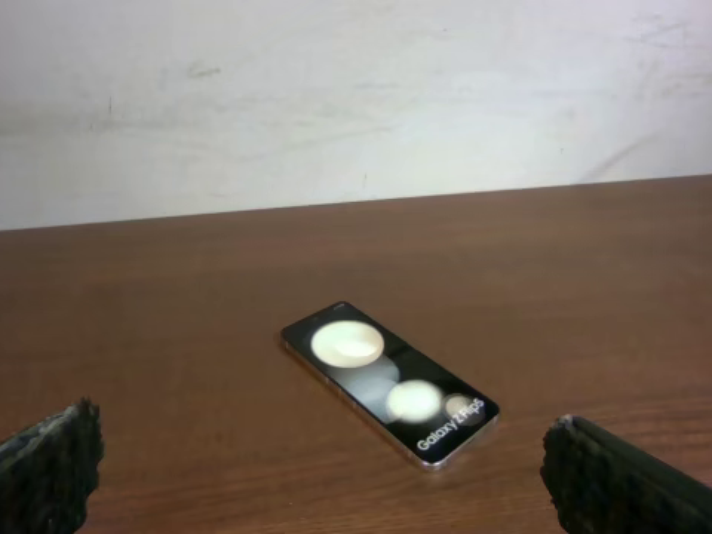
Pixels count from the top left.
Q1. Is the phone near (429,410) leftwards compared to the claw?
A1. no

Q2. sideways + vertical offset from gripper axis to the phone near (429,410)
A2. 0.064 metres to the right, 0.150 metres down

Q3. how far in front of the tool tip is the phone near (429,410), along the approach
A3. ~0.171 metres

